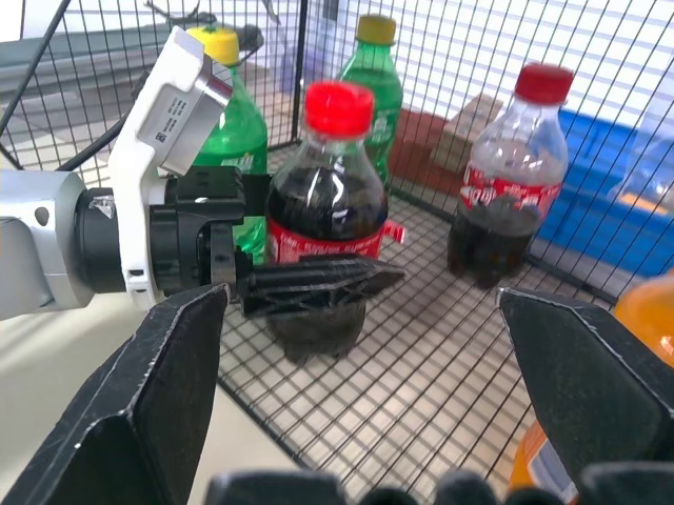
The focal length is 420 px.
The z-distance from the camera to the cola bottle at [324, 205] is 0.193m.
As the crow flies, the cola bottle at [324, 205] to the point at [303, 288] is 0.040m.
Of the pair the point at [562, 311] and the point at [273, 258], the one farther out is the point at [273, 258].
